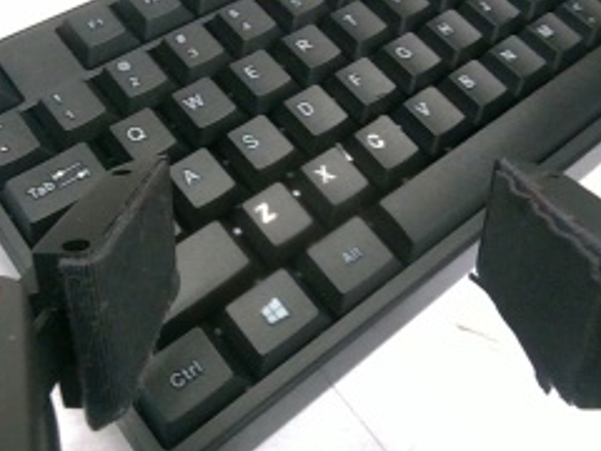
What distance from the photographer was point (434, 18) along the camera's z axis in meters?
0.172

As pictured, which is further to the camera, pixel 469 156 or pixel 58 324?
pixel 469 156

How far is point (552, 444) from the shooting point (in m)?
0.132

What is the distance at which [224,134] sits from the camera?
14.8 centimetres

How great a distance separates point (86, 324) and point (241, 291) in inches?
2.29

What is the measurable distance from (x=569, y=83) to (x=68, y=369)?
160 millimetres

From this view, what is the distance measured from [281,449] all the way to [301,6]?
127 mm

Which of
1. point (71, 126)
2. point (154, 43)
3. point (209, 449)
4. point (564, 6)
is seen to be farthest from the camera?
point (564, 6)

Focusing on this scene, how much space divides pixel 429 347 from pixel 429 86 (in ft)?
0.255

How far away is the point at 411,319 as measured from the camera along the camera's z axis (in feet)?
0.475

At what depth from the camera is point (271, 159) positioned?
141mm

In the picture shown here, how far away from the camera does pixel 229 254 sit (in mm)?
128

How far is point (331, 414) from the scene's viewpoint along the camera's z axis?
0.428ft

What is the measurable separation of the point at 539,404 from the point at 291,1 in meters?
0.134

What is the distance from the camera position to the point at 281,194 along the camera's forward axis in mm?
137

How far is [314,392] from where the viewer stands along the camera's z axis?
133 millimetres

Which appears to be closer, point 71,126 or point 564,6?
point 71,126

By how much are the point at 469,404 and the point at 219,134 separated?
9.5 centimetres

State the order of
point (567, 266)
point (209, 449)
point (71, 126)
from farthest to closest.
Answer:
point (71, 126)
point (209, 449)
point (567, 266)

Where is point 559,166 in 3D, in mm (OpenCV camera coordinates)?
(74, -17, 157)

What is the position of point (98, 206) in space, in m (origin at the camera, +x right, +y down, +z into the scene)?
(-0.032, -0.003, 0.085)

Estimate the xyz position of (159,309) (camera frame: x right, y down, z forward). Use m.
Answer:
(-0.025, 0.015, 0.095)
